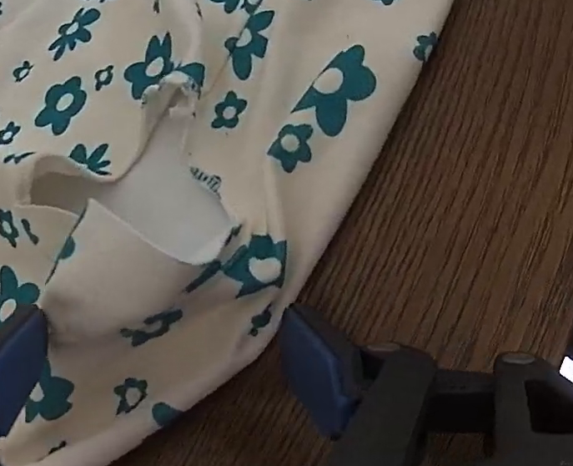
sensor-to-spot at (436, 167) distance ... 7.0 inches.
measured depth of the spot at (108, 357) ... 6.9 inches.
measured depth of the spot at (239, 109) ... 8.4 inches.
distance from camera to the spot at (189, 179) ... 8.3 inches.
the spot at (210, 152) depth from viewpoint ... 8.4 inches.
